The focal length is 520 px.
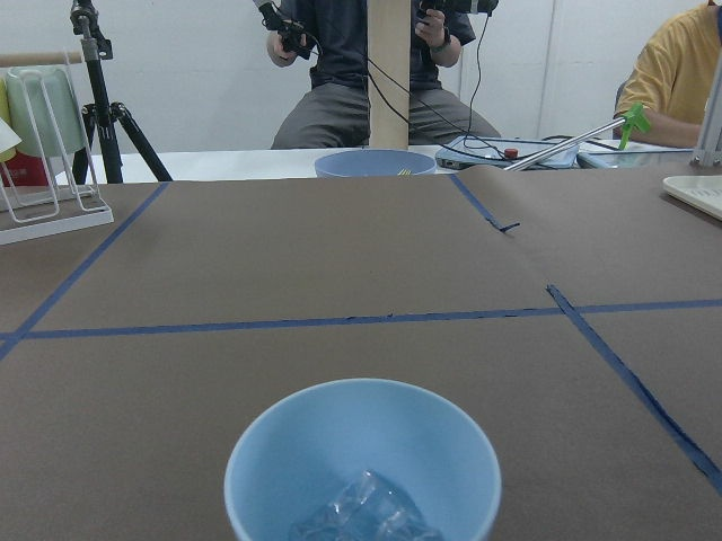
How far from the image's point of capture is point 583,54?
2531 millimetres

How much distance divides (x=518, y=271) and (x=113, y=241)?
400 mm

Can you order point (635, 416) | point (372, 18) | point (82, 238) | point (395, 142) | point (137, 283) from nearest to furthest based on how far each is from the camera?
point (635, 416)
point (137, 283)
point (82, 238)
point (372, 18)
point (395, 142)

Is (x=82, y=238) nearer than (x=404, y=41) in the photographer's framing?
Yes

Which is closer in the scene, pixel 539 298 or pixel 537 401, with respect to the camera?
pixel 537 401

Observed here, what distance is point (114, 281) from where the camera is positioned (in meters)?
0.455

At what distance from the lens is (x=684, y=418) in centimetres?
28.6

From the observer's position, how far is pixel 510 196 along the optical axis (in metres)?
0.654

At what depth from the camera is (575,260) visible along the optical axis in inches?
18.76

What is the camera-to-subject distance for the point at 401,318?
0.390 metres

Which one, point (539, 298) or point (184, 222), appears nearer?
point (539, 298)

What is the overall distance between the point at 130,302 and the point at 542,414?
0.317 meters

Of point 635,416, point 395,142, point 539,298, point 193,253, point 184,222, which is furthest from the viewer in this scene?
point 395,142

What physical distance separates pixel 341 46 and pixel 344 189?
1121 millimetres

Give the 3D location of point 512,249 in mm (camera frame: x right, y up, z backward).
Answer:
(145, 23, -503)

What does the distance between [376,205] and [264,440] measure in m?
0.481

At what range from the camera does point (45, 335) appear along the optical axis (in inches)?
14.79

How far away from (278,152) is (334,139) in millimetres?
198

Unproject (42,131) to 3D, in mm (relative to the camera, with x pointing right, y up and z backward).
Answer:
(-339, 151, -555)

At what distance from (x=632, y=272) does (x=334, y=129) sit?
3.780 feet

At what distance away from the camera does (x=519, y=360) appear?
34.0cm

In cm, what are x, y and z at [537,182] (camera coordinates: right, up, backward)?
(23.8, 12.4, -71.0)

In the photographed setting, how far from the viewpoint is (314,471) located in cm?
18.7
